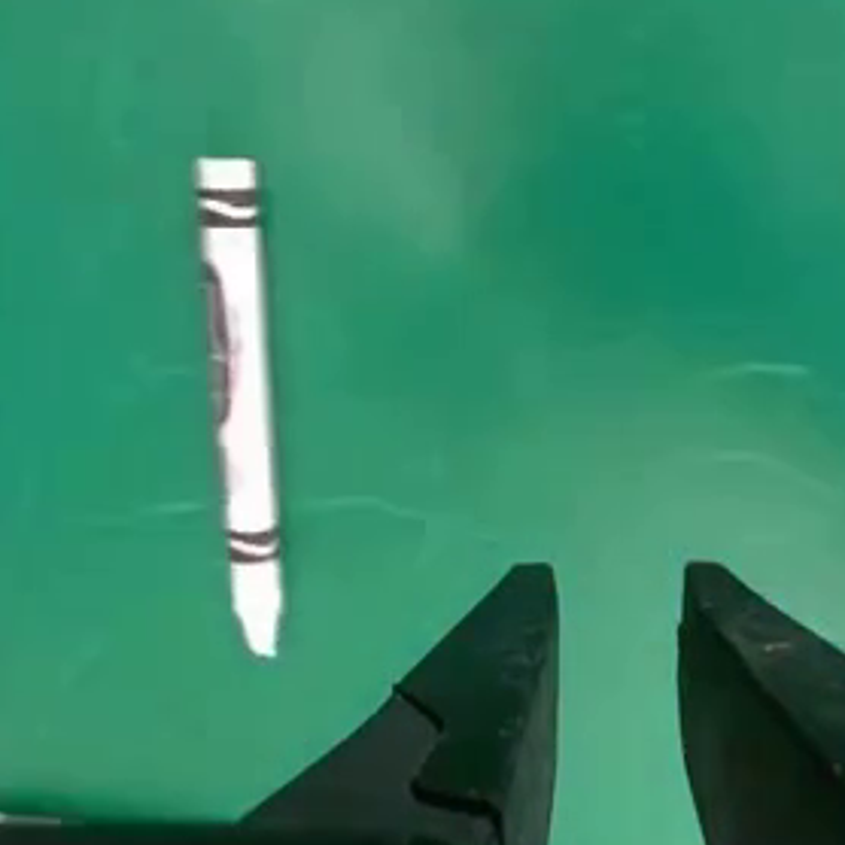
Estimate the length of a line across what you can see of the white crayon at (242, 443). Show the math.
Real size ≈ 9.2 cm
Endpoints: (226, 158), (254, 652)
Apparent size = √((254 − 226)² + (652 − 158)²) = 495 px
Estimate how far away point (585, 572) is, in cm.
18.5
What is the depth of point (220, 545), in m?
0.191
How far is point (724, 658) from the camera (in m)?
0.087
